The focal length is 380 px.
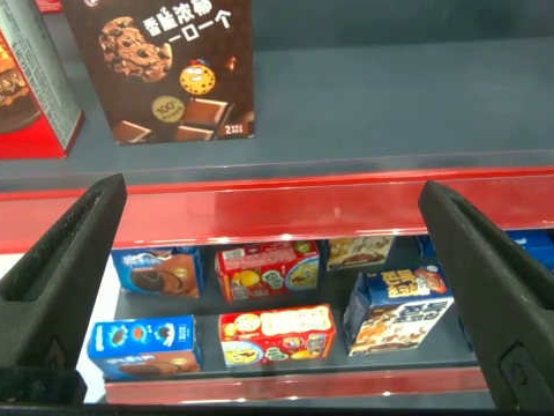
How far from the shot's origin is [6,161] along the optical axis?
206mm

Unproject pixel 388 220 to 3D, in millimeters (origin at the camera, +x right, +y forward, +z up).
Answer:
(65, 229, -7)

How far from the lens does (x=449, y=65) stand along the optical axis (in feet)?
0.954

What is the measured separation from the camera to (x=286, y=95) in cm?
26.0

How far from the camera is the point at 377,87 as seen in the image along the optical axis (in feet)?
0.886

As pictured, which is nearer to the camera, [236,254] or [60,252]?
[60,252]

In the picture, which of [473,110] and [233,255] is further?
[233,255]

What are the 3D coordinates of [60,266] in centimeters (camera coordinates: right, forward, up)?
(-4.9, 8.2, -1.3)

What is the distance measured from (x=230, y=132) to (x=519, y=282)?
0.558ft

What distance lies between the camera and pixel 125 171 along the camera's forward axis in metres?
0.208

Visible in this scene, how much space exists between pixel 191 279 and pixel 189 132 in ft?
1.146

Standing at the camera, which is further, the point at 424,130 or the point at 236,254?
the point at 236,254

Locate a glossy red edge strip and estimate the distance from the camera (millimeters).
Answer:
(334, 213), 223 millimeters

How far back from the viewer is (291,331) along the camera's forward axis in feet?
1.478

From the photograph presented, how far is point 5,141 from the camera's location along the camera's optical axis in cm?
19.9

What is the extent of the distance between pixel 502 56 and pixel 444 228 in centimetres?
25.1

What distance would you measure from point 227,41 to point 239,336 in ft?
1.160

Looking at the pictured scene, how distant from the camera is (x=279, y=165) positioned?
0.720 ft
